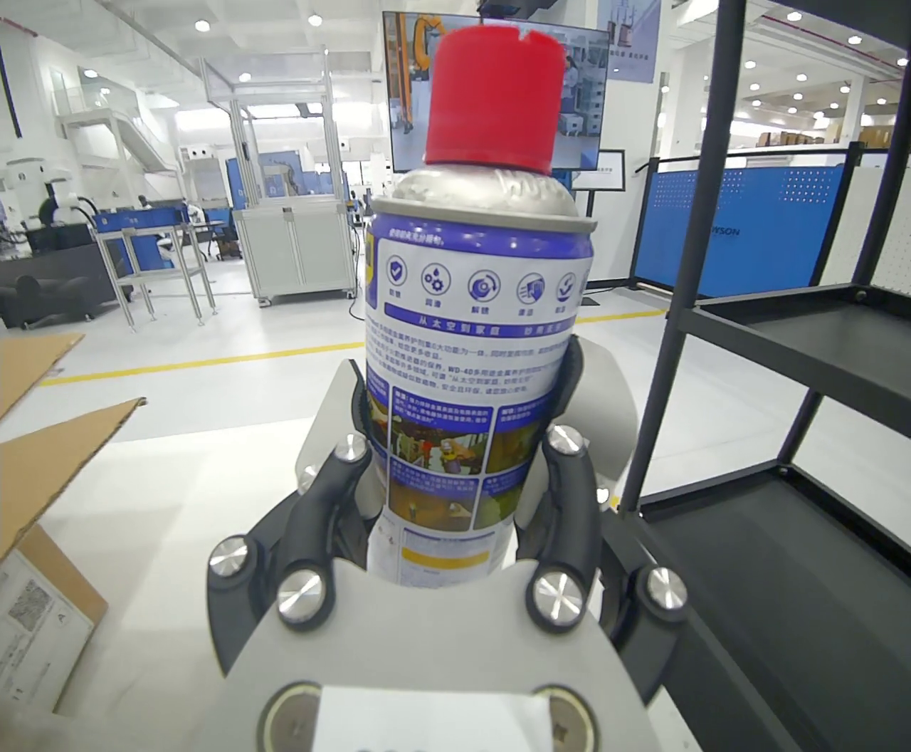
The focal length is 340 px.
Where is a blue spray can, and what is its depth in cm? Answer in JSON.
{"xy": [472, 336], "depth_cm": 7.7}
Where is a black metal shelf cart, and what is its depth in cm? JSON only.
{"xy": [805, 357], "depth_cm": 27.1}
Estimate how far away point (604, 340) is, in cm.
216.8
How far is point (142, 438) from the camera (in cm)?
141.8
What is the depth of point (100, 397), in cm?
175.1
